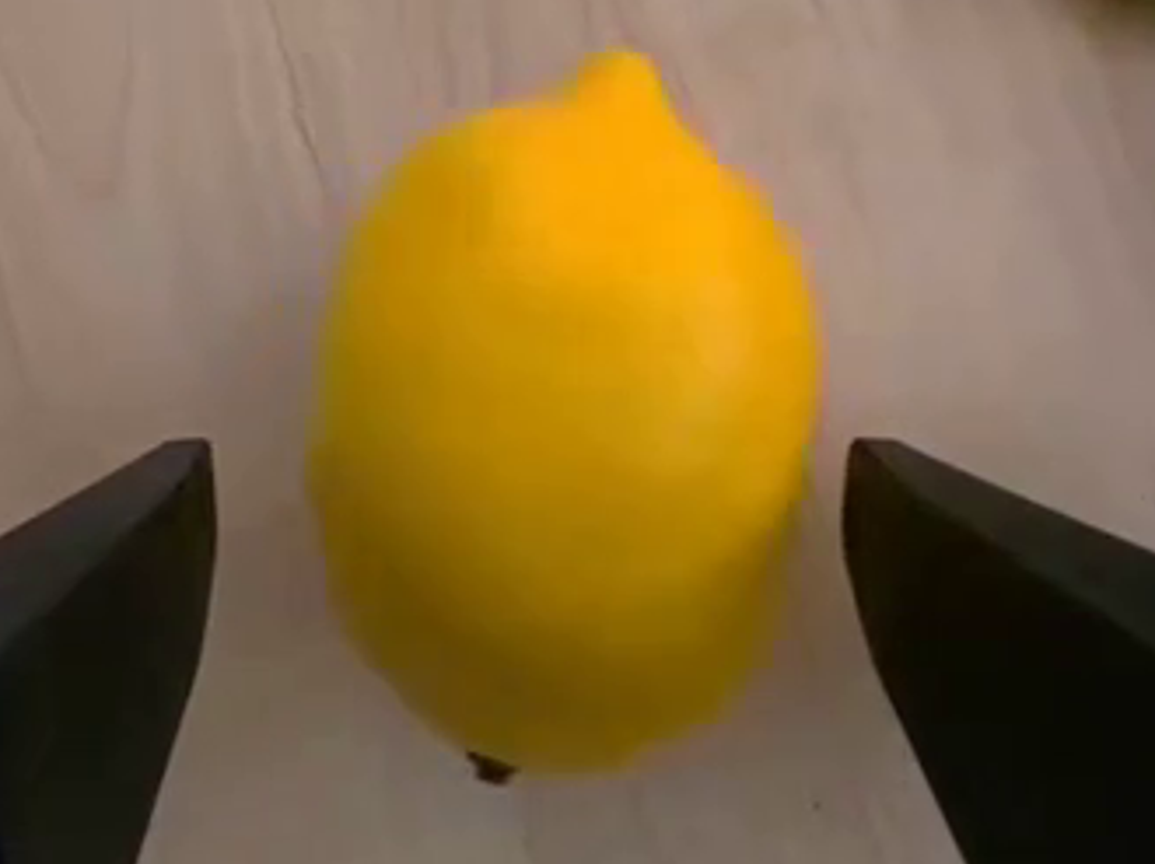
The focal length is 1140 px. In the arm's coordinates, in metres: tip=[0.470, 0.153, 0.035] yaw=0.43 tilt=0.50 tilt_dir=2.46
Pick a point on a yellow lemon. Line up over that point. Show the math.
Yellow lemon: at (565, 411)
Going straight down, the gripper lands at: (545, 487)
Gap right in the picture ≈ 0.004 m
Gap up in the picture ≈ 0.008 m
Picture right, in the arm's axes = (cos(yaw), sin(yaw)) = (cos(0.43), sin(0.43)) = (0.909, 0.417)
Picture up, in the arm's axes = (-sin(yaw), cos(yaw)) = (-0.417, 0.909)
Move = gap right × picture right + gap up × picture up = 0.004 × (0.909, 0.417) + 0.008 × (-0.417, 0.909) = (0.000, 0.009) m
New position = tip + move = (0.470, 0.153) + (0.000, 0.009) = (0.470, 0.162) m
Distance to move = √(0.000² + 0.009²) = 0.009 m
Lined up before the move (within 0.02 m)? 0.009 < 0.02, so yes
